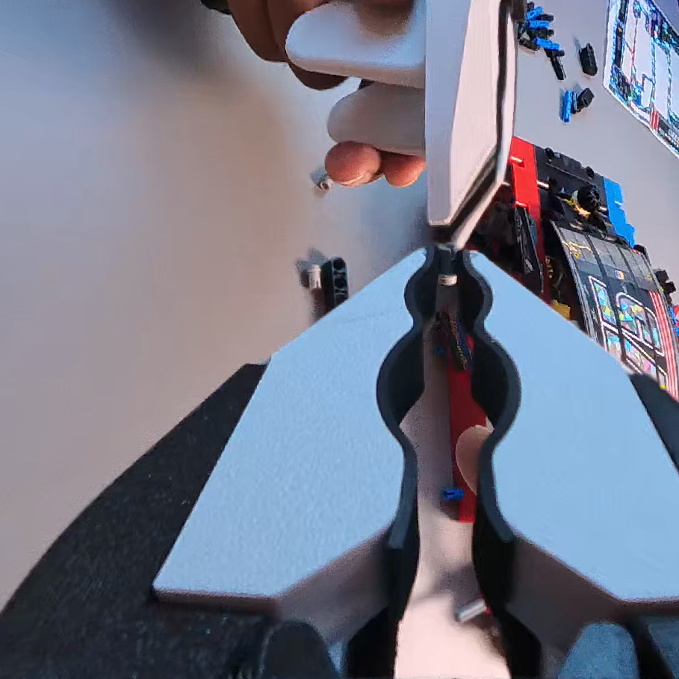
1. what depth is the point at column 503, row 305 at
(Unit: cm) Roughly is fine. Return JSON.
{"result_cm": 11}
2. Tell me the distance from the viewpoint to the sticker sheet at pixel column 668, row 83. (Unit: cm) Roughly is fine. Return JSON.
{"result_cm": 48}
3. Distance of the point at column 196, row 57 from the lens? (Unit: cm) Roughly is fine. Return JSON.
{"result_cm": 25}
4. Taking depth into account, what's the distance between the point at column 196, row 57 and the sticker sheet at pixel column 668, row 83? (Unit: cm) Roughly is fine. Return JSON.
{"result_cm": 43}
5. How far is the point at column 521, row 473 from the point at column 26, row 47? (Unit: cm) Roughly is fine. Return JSON.
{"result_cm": 23}
6. please estimate depth for the point at column 149, row 182
(Unit: cm) Roughly is fine. Return JSON.
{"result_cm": 23}
